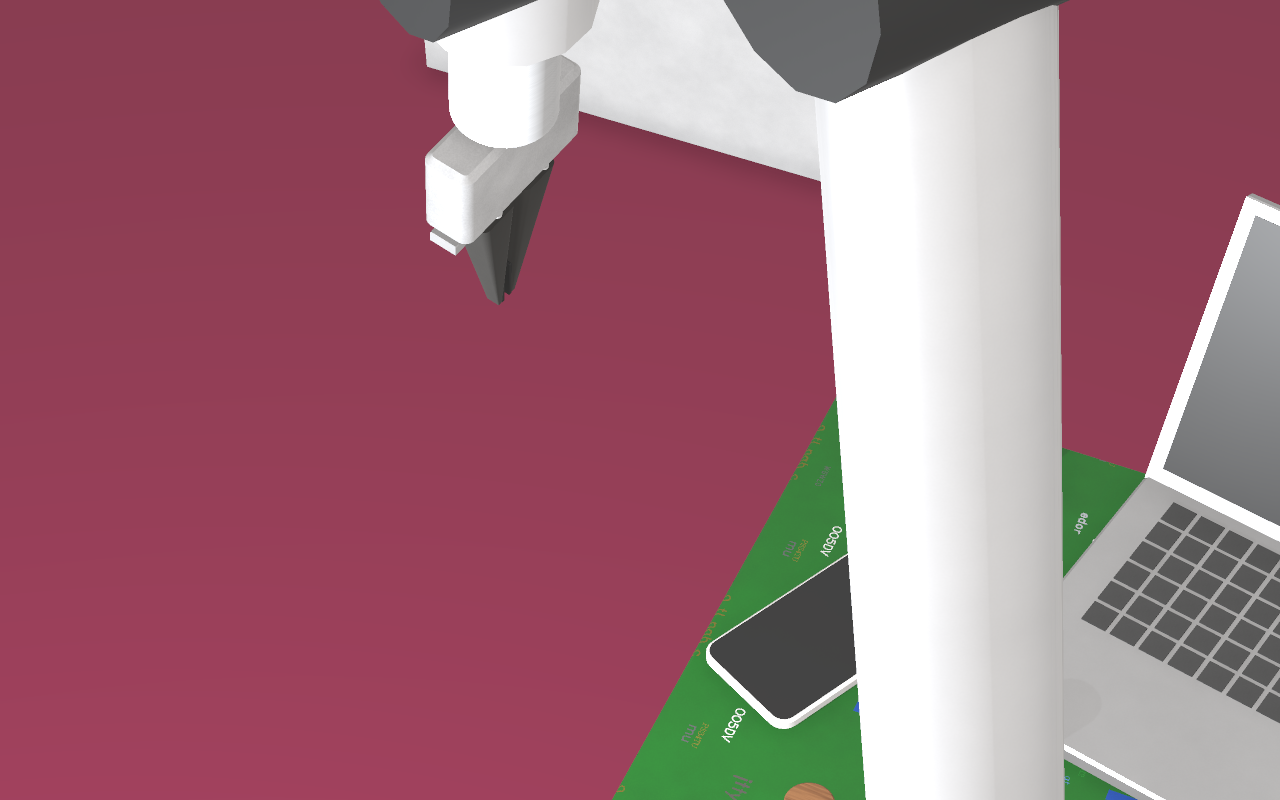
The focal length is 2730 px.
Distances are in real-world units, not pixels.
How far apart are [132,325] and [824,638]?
4.173ft

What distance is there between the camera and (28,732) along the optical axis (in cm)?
235.0

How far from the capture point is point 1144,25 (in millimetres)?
2990

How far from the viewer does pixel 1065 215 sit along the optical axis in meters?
2.782

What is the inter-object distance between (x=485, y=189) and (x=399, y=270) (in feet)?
5.242

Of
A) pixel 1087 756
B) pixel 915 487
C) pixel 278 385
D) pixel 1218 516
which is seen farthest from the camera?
pixel 278 385

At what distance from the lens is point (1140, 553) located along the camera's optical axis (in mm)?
1628

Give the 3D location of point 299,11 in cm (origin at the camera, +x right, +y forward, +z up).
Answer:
(-37.8, 302.5, 43.1)

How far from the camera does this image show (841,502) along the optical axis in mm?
1676

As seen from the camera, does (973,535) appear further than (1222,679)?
No

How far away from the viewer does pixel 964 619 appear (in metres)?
0.939

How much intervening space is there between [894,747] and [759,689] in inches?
22.69

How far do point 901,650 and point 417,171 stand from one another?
1938 mm

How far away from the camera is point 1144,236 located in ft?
9.053

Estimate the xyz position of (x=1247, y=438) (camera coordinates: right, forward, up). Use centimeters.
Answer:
(36.3, 162.8, -2.3)

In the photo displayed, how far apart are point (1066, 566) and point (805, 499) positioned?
0.164m

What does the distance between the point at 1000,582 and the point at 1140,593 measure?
2.300ft

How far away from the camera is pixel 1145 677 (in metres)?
1.566

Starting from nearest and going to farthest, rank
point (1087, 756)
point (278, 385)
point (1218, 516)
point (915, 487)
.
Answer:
point (915, 487)
point (1087, 756)
point (1218, 516)
point (278, 385)

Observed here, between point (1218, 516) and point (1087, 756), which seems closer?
point (1087, 756)

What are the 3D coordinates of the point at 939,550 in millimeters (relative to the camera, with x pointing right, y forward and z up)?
(101, 919, -51)

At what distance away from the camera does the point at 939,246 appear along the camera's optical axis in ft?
2.759

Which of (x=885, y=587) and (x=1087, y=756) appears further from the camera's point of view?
(x=1087, y=756)
